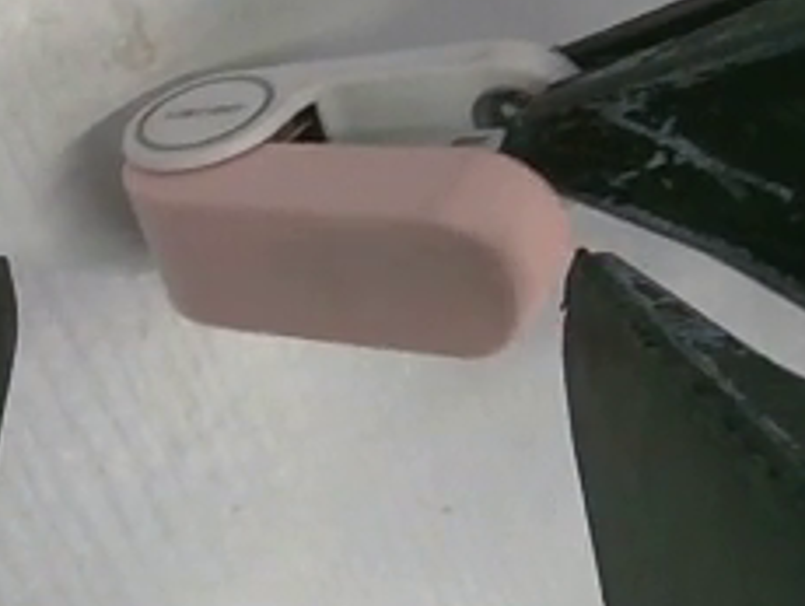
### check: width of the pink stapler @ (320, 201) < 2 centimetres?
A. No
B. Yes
A

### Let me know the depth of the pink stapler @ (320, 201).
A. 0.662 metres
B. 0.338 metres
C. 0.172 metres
C

